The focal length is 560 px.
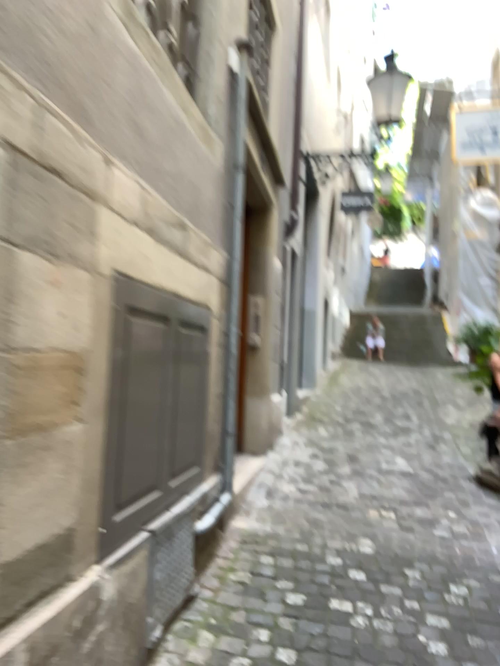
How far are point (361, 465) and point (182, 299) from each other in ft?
8.67

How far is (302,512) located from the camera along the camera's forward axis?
3467 mm

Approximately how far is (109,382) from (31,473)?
439 millimetres

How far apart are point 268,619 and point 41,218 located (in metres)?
1.82

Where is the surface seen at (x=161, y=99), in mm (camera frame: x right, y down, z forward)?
(-340, -882, 2135)

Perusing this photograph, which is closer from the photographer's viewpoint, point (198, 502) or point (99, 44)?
point (99, 44)

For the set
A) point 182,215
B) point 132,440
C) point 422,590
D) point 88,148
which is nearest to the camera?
point 88,148

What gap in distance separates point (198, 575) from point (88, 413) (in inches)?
56.1

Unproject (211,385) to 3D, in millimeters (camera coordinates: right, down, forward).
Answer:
(-207, 278, 2896)

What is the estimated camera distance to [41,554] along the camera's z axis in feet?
4.46

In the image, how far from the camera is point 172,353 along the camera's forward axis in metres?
2.31

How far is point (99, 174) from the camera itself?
1605 mm

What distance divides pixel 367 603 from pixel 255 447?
2345mm

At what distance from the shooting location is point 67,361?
1452mm

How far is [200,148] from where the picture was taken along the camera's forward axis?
270 centimetres

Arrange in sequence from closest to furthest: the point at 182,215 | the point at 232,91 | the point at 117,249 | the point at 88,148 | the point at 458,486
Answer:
the point at 88,148, the point at 117,249, the point at 182,215, the point at 232,91, the point at 458,486

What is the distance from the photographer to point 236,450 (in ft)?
15.2

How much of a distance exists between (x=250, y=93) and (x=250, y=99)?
33 mm

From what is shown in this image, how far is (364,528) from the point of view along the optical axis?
3.27m

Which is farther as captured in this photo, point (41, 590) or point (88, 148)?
point (88, 148)

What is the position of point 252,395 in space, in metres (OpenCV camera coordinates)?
(0.01, 0.54, 4.75)

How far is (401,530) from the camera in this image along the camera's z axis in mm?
3264
